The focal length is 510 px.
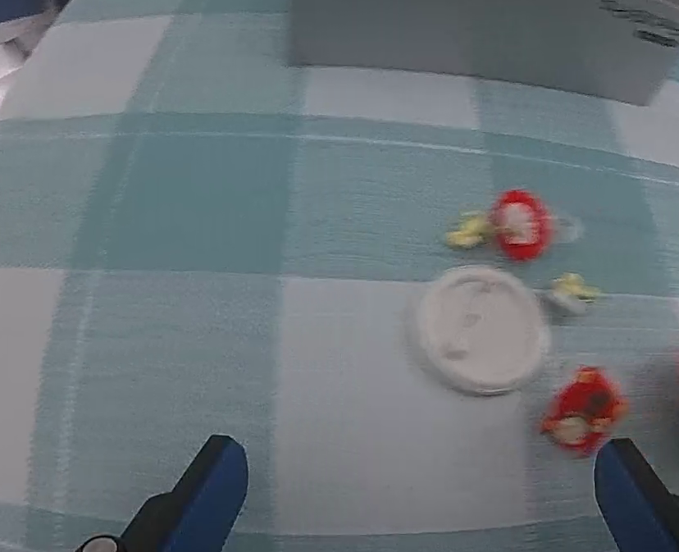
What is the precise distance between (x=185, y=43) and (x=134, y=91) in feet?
0.122

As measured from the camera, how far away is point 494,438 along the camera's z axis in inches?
5.17

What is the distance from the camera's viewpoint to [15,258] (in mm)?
150

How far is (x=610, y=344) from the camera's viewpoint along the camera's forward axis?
0.147 metres

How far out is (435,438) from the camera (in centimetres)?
13.1

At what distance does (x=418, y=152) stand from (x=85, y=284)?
125 millimetres

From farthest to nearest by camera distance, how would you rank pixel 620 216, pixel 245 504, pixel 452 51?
pixel 452 51
pixel 620 216
pixel 245 504

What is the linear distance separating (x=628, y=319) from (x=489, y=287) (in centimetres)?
5.3

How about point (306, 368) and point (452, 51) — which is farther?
point (452, 51)

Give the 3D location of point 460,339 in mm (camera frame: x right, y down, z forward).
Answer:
(35, 19, 144)

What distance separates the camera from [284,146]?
0.588 feet

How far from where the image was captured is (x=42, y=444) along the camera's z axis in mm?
122

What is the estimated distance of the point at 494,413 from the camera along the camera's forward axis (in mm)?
135

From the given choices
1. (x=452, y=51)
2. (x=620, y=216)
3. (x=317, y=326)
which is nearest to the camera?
(x=317, y=326)

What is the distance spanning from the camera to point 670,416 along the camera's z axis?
135 mm

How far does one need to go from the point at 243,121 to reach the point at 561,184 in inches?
4.89

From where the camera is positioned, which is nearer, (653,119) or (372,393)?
(372,393)

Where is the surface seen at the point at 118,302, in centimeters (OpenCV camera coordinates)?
(-6.8, 0.7, 14.5)

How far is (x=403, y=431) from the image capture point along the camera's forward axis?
0.432 ft

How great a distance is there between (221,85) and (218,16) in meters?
0.057

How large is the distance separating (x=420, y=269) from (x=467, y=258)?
1.7cm

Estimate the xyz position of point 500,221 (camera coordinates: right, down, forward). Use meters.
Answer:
(0.052, -0.018, 0.159)

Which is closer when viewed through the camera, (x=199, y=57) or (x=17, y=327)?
(x=17, y=327)
